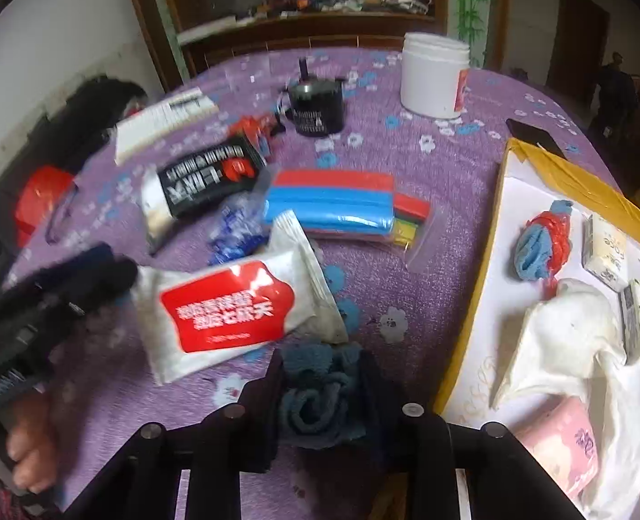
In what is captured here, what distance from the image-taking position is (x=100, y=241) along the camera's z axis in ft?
0.779

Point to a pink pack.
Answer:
[560,446]

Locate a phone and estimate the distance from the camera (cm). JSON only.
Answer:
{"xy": [535, 135], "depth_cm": 27.9}

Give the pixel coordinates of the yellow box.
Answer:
[473, 336]

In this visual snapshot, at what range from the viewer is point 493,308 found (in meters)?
0.152

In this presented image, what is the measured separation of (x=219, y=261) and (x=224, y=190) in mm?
65

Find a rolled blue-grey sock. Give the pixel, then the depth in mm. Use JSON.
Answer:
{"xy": [320, 400], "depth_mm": 95}

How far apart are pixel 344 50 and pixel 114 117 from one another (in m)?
1.128

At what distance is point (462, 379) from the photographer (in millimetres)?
130

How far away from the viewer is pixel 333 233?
172 millimetres

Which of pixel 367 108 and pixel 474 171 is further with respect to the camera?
pixel 367 108

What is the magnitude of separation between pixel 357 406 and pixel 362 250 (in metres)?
0.115

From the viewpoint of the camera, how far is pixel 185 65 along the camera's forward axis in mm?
1231

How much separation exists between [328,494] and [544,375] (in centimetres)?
13.4

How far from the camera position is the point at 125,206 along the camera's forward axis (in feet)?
0.869

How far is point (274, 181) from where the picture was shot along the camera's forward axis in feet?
0.610

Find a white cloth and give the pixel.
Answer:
(573, 350)

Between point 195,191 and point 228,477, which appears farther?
point 195,191

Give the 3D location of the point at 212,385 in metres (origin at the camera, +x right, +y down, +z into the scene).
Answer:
(-0.063, 0.072, 0.144)

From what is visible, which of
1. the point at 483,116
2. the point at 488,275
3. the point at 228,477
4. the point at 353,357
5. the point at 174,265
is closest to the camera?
the point at 228,477

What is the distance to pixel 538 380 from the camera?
0.112 meters

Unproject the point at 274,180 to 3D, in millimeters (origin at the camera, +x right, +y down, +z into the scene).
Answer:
(-31, -55, 188)

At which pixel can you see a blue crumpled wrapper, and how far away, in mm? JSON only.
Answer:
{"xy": [235, 231], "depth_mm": 176}
